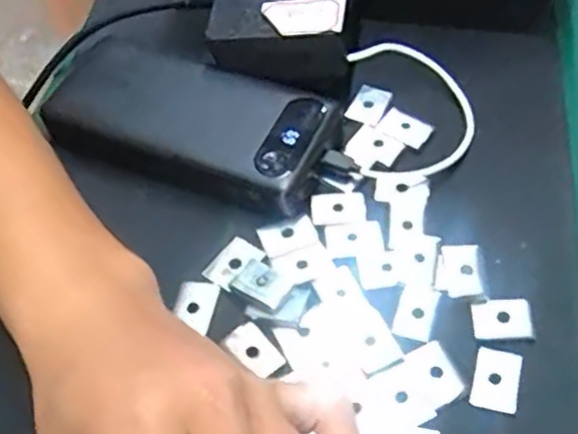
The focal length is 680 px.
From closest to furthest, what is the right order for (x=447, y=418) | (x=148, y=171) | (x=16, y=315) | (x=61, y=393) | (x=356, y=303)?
(x=61, y=393) → (x=16, y=315) → (x=447, y=418) → (x=356, y=303) → (x=148, y=171)

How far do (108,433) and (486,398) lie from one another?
0.174 m

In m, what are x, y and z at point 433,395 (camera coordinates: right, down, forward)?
(0.065, 0.080, 0.298)

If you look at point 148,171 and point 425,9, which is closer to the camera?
point 148,171

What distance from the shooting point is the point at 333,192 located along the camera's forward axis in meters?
0.370

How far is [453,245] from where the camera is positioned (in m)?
0.340

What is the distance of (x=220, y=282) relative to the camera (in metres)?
0.341

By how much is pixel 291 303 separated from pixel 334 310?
21mm

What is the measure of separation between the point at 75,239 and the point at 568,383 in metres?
0.223

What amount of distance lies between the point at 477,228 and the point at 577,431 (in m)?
0.115

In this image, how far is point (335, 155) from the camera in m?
0.376

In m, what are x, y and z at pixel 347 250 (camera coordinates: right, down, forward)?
(0.030, 0.017, 0.347)

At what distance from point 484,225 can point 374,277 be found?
6.9 cm

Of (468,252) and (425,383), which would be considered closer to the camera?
(425,383)

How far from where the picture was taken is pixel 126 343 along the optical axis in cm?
23.0

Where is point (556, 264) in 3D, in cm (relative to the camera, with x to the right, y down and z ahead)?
(13.5, 2.4, 33.6)

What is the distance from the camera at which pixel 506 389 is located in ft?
0.972

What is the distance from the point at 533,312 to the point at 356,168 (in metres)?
0.121

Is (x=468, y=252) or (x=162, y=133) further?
(x=162, y=133)

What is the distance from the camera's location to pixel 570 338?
0.309 m

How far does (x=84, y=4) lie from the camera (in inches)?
48.63

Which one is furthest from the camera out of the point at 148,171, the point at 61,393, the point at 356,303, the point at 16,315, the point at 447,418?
the point at 148,171

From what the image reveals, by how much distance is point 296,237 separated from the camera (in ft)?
1.165
